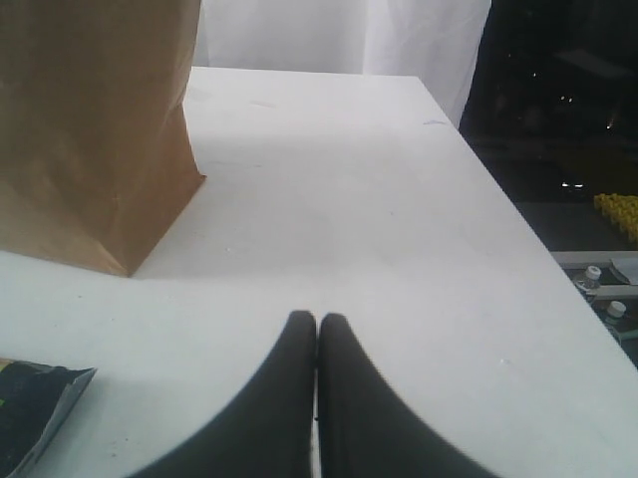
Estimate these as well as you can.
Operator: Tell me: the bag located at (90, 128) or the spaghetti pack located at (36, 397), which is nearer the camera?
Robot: I'd say the spaghetti pack.
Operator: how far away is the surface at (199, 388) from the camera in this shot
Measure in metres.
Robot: Looks like 0.276 m.
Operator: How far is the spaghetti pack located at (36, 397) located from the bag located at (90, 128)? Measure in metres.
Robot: Straight line: 0.148 m.
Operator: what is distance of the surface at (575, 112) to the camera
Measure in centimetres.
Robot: It's 245.3 cm away.
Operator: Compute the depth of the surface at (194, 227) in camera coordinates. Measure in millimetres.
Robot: It's roughly 397 mm from the lens.
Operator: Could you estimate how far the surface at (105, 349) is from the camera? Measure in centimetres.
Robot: 29.3 cm from the camera.
